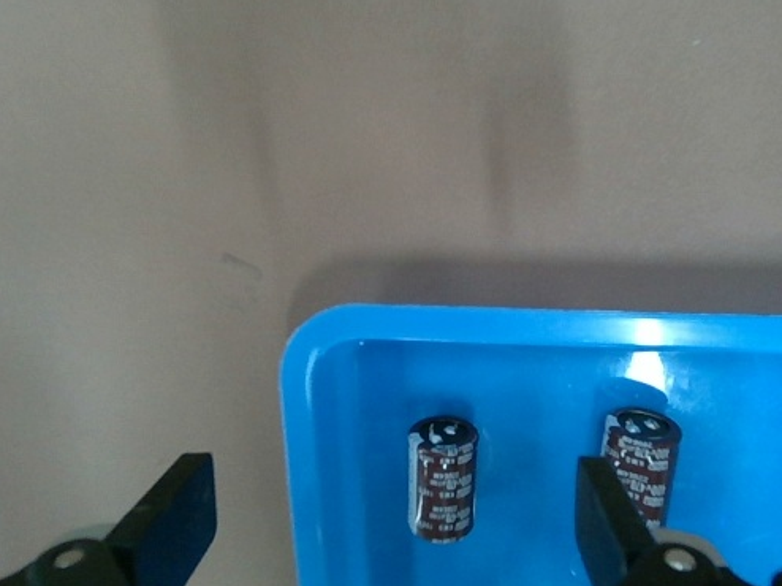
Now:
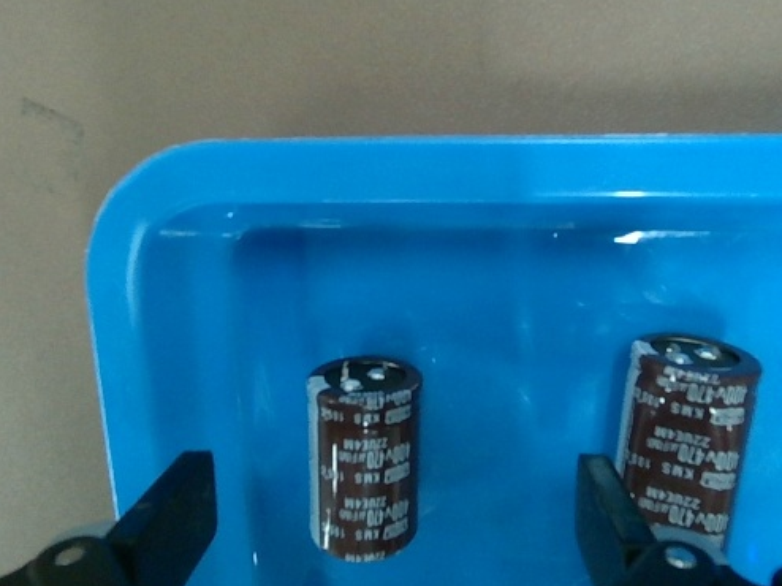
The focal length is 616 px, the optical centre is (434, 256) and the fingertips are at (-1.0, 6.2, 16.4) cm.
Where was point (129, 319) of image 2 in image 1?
[306, 405]
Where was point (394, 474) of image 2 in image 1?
[462, 492]
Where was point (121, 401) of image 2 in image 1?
[299, 453]
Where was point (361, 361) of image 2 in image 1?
[439, 420]
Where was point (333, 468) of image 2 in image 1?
[426, 488]
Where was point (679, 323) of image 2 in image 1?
[638, 402]
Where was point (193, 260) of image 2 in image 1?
[338, 363]
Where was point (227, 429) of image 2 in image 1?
[354, 462]
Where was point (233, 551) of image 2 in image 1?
[356, 537]
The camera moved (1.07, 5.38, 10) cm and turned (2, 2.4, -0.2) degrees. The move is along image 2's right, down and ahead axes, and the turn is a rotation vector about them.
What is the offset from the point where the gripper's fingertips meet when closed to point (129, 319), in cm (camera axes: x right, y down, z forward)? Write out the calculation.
In image 1: (306, 405)
Lens distortion: small
Without the rotation = (306, 405) rotated by (-2, -2.4, 0.2) degrees = (277, 429)
Shift in x = 277 - 129 = 148 px
Pixels from centre = 277 - 434 = -157 px
Depth = (focal length · move right - pixels from centre · move ahead) / shift = (616 · 1.07 - (-157) · 10) / 148 = (659.12 - (-1570)) / 148 = 2229.12 / 148 = 15.1 cm
Right of the camera = (x - centre x) · depth / focal length = (129 - 434) · 15.1 / 616 = -7.5 cm
Down from the camera = (y - centre y) · depth / focal length = (319 - 256) · 15.1 / 616 = 1.5 cm
Offset = (right, down, depth) - fingertips = (-7.5, 1.5, 15.1) - (-1.0, 6.2, 16.4) = (-6.5, -4.7, -1.3) cm
If I closed now, would that point be between the fingertips? no
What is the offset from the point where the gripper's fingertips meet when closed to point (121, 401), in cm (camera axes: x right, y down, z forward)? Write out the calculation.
In image 1: (299, 453)
Lens distortion: small
Without the rotation = (299, 453) rotated by (-2, -2.4, 0.2) degrees = (269, 479)
Shift in x = 269 - 121 = 148 px
Pixels from centre = 269 - 434 = -165 px
Depth = (focal length · move right - pixels from centre · move ahead) / shift = (616 · 1.07 - (-165) · 10) / 148 = (659.12 - (-1650)) / 148 = 2309.12 / 148 = 15.6 cm
Right of the camera = (x - centre x) · depth / focal length = (121 - 434) · 15.6 / 616 = -7.9 cm
Down from the camera = (y - centre y) · depth / focal length = (401 - 256) · 15.6 / 616 = 3.7 cm
Offset = (right, down, depth) - fingertips = (-7.9, 3.7, 15.6) - (-1.0, 6.2, 16.4) = (-6.9, -2.5, -0.8) cm
If I closed now, would that point be between the fingertips? no
